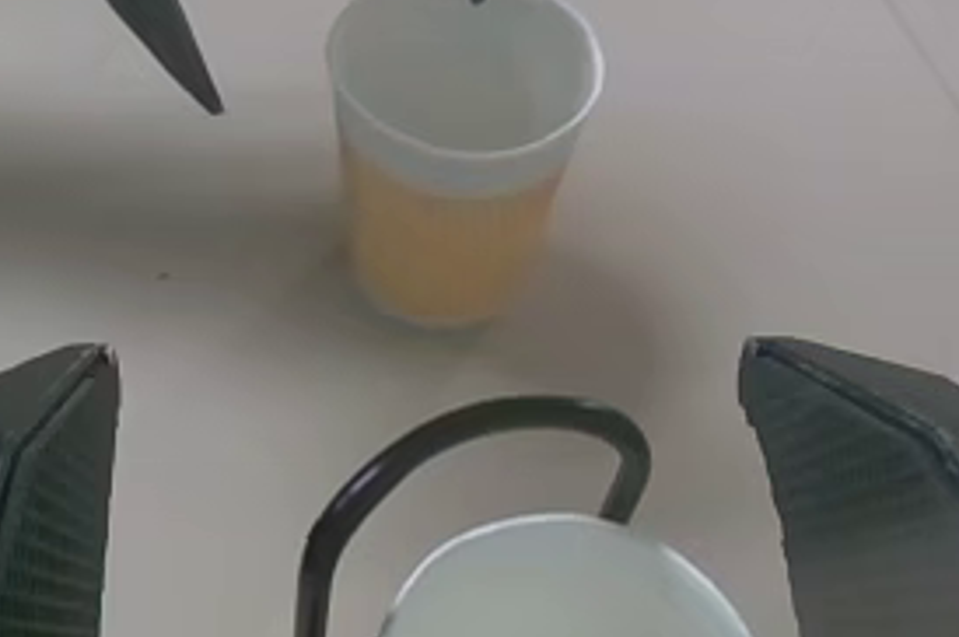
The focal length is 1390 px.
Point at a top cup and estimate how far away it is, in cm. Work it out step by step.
Position in the image: (463, 99)
Opposite edges: (344, 152), (572, 152)
Span in pixels = 572 - 344 = 228 px
Actual span ≈ 5.9 cm
Depth = focal length × actual span / span in pixels = 1390 × 5.9 / 228 = 36.0 cm
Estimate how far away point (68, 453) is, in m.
0.086
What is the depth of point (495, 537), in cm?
26.1
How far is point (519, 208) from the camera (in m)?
0.369
